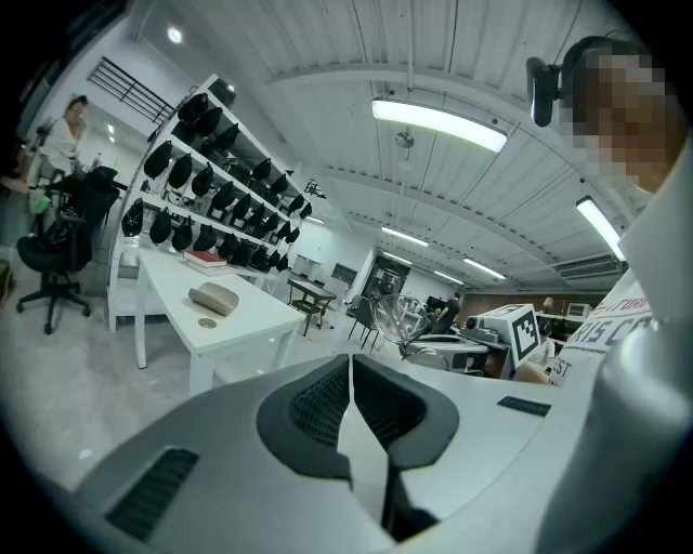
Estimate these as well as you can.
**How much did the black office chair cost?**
The photo can't show what the chair cost.

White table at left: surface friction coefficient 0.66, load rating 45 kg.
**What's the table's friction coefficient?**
0.66

**How far into the scene is the point at x=213, y=299, counting from the camera? Tell me briefly.**
Estimated at 1.4 ft.

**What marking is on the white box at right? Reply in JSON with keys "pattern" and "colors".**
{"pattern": "square blocky marker", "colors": ["black", "white"]}

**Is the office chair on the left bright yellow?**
No, the office chair on the left is black.

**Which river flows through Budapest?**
The Danube flows through Budapest.

